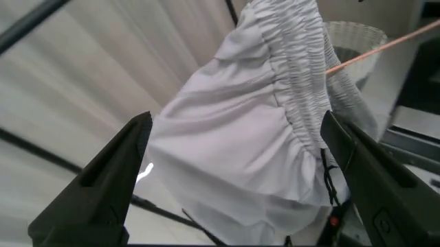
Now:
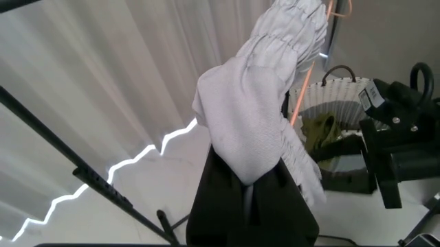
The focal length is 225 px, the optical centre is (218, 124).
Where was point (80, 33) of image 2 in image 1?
[55, 71]
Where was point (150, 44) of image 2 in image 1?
[122, 60]
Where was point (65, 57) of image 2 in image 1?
[50, 97]
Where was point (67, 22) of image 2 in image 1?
[40, 65]
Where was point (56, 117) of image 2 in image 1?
[62, 154]
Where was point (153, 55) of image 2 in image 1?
[128, 69]
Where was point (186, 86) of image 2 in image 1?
[169, 87]
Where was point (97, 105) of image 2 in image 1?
[94, 131]
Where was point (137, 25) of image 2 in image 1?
[103, 45]
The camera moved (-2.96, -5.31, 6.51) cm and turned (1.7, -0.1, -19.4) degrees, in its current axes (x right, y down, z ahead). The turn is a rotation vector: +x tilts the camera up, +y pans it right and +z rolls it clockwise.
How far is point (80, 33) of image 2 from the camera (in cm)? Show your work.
In image 1: (55, 71)
Lens distortion: small
With the camera's turn undone = (55, 71) rotated by (-1.7, 0.1, 19.4) degrees = (83, 28)
Parallax in y = 28 − 33 = -5 px, too small to triangulate
Estimated depth ≈ 94.7 cm
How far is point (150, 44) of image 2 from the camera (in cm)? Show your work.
In image 1: (122, 60)
Lens distortion: small
With the camera's turn undone = (122, 60) rotated by (-1.7, 0.1, 19.4) degrees = (149, 39)
Parallax in y = 39 − 44 = -5 px, too small to triangulate
Estimated depth ≈ 112.9 cm
